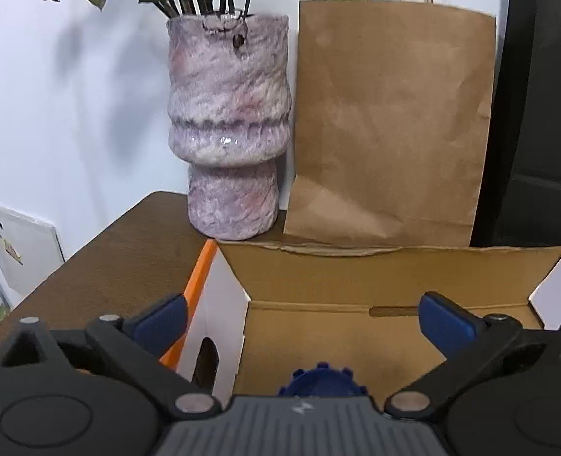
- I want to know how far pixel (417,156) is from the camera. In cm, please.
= 33.7
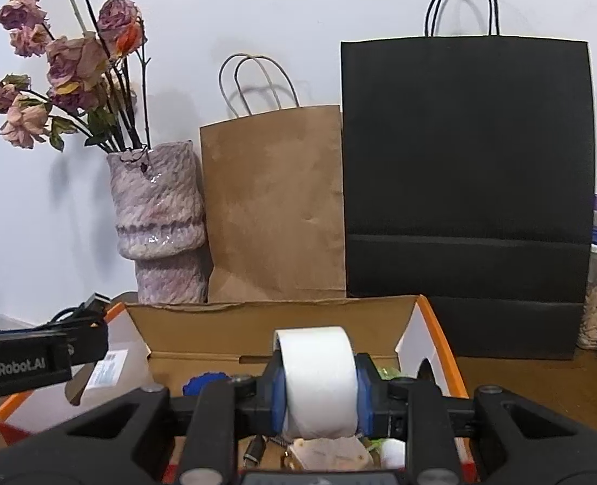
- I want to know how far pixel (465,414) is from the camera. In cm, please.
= 8.3
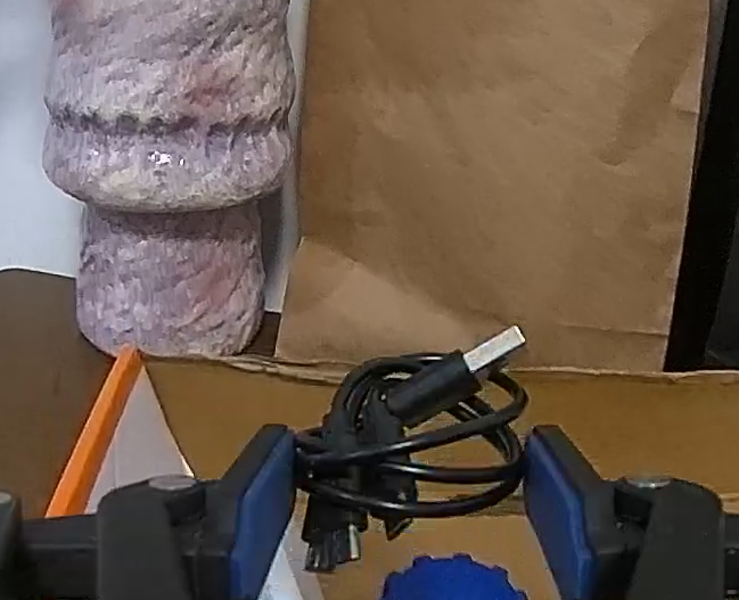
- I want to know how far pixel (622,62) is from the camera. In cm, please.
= 38.3
